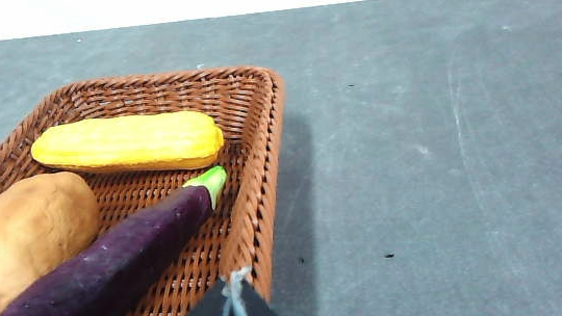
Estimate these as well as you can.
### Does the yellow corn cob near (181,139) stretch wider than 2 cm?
yes

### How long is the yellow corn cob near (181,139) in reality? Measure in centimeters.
13.2

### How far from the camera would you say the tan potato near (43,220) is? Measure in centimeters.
24.6

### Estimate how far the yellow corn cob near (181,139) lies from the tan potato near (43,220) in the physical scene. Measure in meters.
0.116

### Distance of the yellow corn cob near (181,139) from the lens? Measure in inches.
12.9

